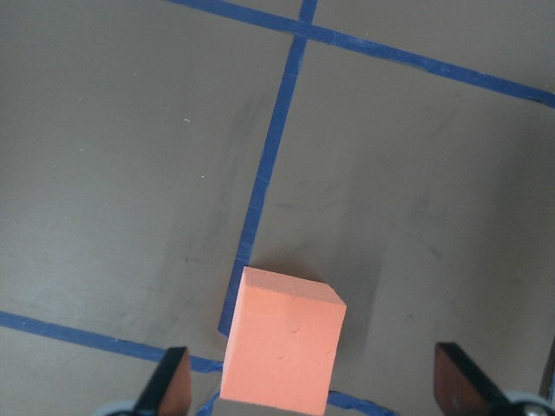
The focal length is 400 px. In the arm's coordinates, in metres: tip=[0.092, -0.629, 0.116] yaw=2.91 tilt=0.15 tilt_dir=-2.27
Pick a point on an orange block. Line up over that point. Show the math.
Orange block: at (288, 316)
Spot straight below the gripper: (295, 318)
Error right in the picture ≈ -0.004 m
Error up in the picture ≈ 0.001 m
Picture right, in the arm's axes = (cos(yaw), sin(yaw)) = (cos(2.91), sin(2.91)) = (-0.973, 0.230)
Picture up, in the arm's axes = (-sin(yaw), cos(yaw)) = (-0.230, -0.973)
Move = error right × picture right + error up × picture up = -0.004 × (-0.973, 0.230) + 0.001 × (-0.230, -0.973) = (0.004, -0.002) m
New position = tip + move = (0.092, -0.629) + (0.004, -0.002) = (0.096, -0.631) m
Distance to move = √(0.004² + (-0.002)²) = 0.004 m
Lined up already (within 0.02 m)? 0.004 < 0.02, so yes
